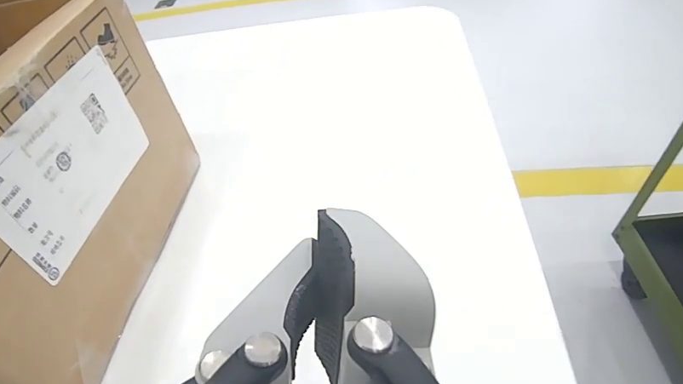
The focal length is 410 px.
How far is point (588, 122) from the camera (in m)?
1.212
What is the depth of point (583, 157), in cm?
112.7
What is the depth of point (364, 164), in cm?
34.9
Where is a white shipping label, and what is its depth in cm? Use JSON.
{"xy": [44, 183], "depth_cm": 21.3}
